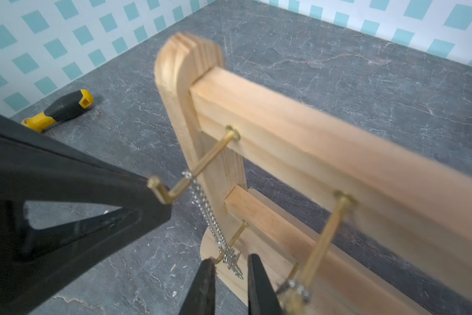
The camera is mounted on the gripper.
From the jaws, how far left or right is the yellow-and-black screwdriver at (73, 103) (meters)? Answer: Left: 0.256 meters.
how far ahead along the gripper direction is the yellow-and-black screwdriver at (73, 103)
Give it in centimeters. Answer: Approximately 28.2 centimeters.
